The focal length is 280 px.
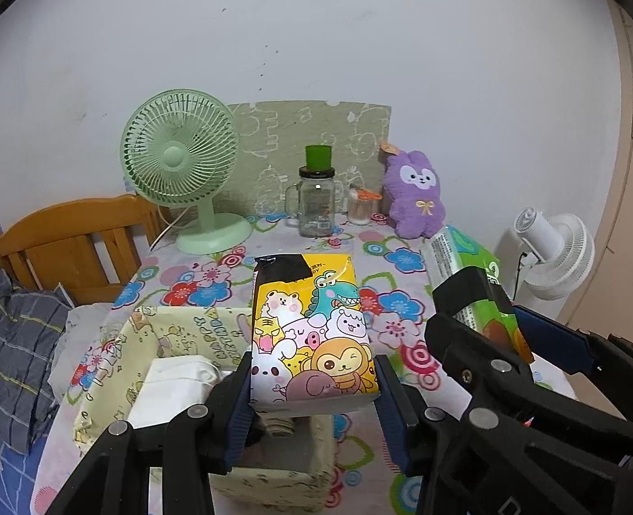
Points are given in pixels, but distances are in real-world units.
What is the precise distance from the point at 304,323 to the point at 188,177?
0.398 meters

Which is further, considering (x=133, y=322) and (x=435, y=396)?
(x=435, y=396)

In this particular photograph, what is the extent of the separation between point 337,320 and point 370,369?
0.024 m

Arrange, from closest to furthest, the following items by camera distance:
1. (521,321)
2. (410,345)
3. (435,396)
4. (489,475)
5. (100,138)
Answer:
1. (489,475)
2. (521,321)
3. (435,396)
4. (410,345)
5. (100,138)

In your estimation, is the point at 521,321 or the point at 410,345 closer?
the point at 521,321

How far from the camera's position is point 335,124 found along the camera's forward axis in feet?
1.967

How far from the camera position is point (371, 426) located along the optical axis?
9.33 inches

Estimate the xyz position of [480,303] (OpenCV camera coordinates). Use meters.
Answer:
(0.067, 0.017, 0.099)

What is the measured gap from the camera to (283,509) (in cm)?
16.1

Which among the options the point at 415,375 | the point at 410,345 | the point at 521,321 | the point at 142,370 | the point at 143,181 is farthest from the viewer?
the point at 143,181

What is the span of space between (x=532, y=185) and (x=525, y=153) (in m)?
0.120

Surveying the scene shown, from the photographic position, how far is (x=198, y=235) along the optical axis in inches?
21.70

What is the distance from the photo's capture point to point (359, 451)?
0.213 meters

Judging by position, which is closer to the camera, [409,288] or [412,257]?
[409,288]

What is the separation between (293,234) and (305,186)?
0.115m

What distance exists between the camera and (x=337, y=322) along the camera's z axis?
111 mm

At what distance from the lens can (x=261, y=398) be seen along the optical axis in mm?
90

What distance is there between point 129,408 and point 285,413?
0.198 meters

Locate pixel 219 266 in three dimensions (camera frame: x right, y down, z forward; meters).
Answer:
(-0.177, 0.015, 0.486)

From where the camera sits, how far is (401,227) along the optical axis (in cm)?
58.7

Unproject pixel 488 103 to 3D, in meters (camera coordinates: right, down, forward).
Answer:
(0.465, -0.436, 0.567)

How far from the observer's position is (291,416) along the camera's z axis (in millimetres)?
103

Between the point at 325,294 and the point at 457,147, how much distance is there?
2.335ft
